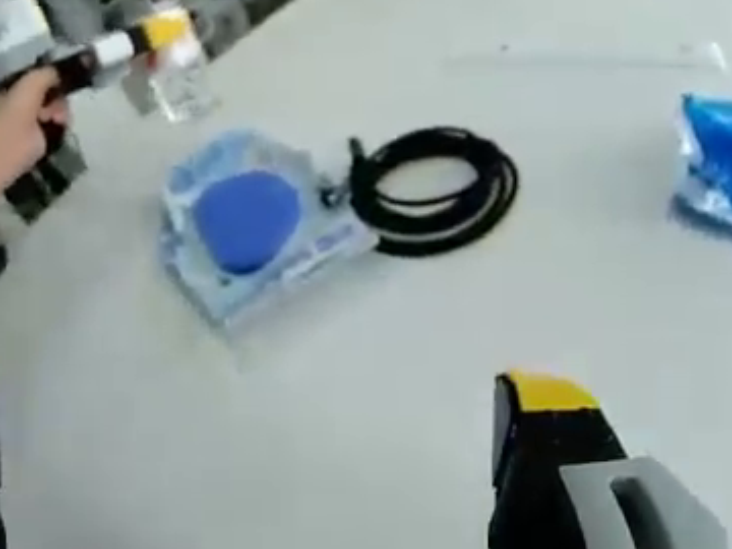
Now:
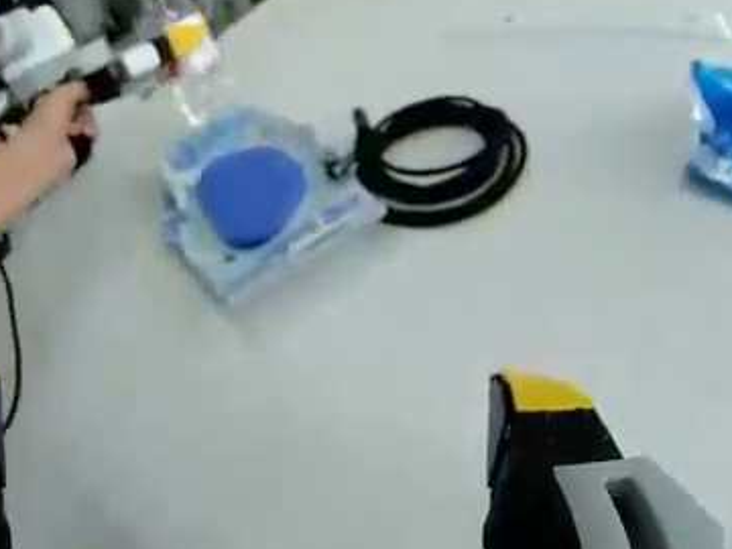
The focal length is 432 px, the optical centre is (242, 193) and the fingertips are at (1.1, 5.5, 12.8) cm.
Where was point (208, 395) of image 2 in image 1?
[203, 415]
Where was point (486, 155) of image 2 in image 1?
[479, 186]
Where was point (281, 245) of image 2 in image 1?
[275, 271]
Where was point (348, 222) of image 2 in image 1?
[341, 251]
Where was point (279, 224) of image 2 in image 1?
[274, 250]
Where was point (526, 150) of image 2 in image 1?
[517, 182]
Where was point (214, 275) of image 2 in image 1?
[209, 299]
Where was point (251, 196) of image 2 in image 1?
[246, 220]
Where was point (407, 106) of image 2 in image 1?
[401, 136]
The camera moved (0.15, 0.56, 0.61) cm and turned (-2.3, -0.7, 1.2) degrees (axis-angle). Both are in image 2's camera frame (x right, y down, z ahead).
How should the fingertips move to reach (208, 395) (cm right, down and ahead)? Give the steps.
Same point in image 1: (203, 415)
Lens distortion: too large to triangulate
Depth ~ 20.4 cm
Right of the camera ~ -1.7 cm
Down from the camera ~ 10.4 cm
Offset = (right, down, depth) - fingertips = (-1.7, 10.4, 20.4) - (1.1, 5.5, 12.8) = (-2.8, 4.9, 7.6) cm
Between the fingers? no
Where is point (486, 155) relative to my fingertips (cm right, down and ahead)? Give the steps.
Same point in image 1: (479, 186)
Lens distortion: too large to triangulate
Depth ~ 22.0 cm
Right of the camera ~ 14.1 cm
Down from the camera ~ -2.2 cm
Offset = (right, down, depth) - fingertips = (14.1, -2.2, 22.0) - (1.1, 5.5, 12.8) = (13.0, -7.7, 9.2) cm
Between the fingers? no
